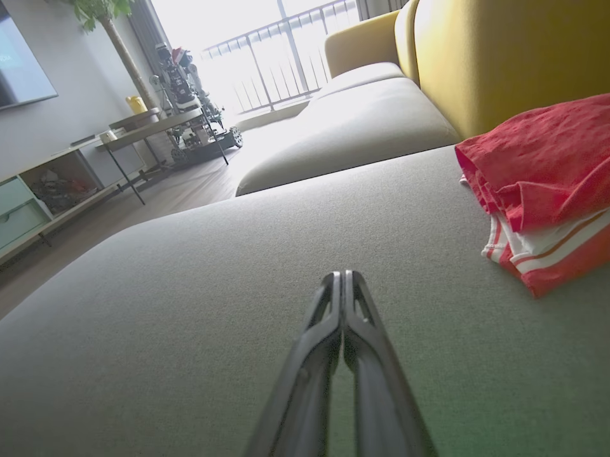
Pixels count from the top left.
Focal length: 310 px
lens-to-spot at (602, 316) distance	0.16 meters
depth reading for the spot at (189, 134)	3.03 meters
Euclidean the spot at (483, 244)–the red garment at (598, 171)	0.09 meters
